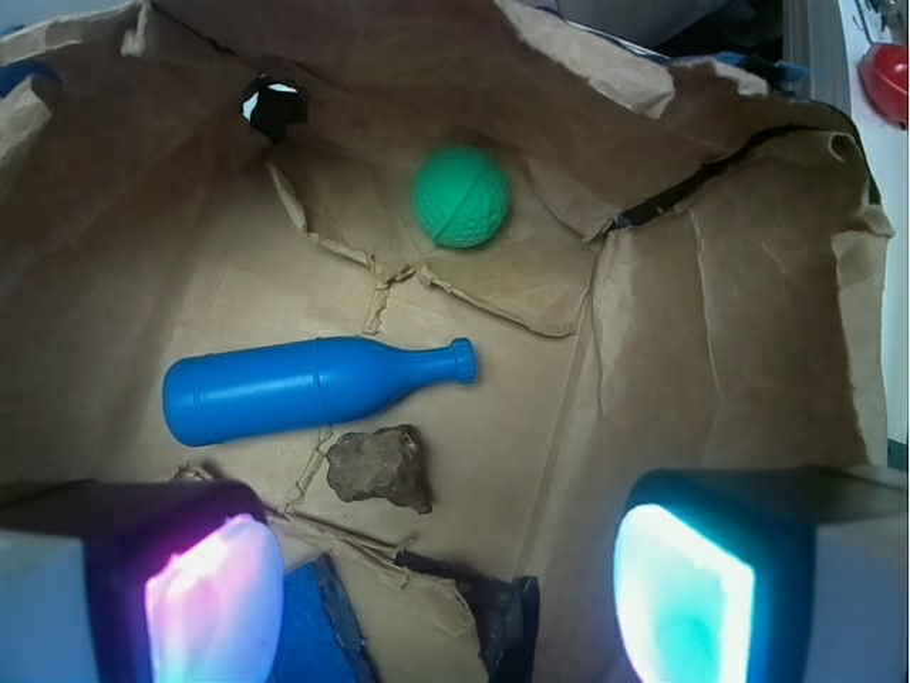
| the green ball width (real) | 0.037 metres |
| range to the green ball | 0.175 metres |
